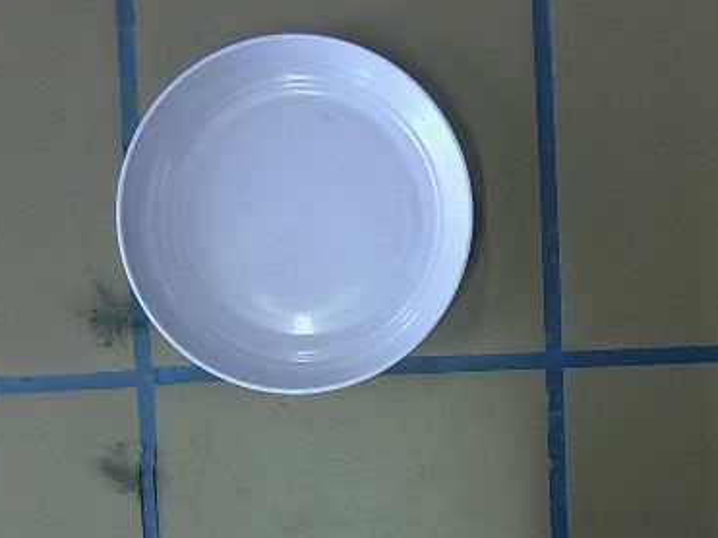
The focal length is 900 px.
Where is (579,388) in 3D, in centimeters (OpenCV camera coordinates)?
(12.6, 6.8, 50.2)

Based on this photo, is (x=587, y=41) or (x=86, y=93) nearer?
(x=587, y=41)

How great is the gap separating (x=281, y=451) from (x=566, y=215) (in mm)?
215

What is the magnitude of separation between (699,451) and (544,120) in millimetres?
209

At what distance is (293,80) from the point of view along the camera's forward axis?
1.706 feet

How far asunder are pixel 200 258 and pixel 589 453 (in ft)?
0.82

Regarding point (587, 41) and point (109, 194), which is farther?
point (109, 194)

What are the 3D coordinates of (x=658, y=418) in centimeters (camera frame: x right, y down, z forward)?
(17.1, 8.6, 49.5)

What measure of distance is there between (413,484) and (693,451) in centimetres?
16.3

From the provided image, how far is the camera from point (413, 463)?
1.689 ft

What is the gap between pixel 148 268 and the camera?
1.705 feet

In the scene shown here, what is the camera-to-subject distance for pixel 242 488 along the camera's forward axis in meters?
0.53

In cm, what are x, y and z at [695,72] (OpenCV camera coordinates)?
(19.0, -11.1, 49.6)

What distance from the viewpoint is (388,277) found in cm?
51.7

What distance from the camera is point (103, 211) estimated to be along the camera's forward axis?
1.780ft

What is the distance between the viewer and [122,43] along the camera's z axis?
0.54 meters

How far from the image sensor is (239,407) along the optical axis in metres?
0.53

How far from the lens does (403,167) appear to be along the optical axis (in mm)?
516

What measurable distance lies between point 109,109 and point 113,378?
157 millimetres

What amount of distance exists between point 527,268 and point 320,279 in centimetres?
12.0

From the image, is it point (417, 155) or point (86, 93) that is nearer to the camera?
point (417, 155)
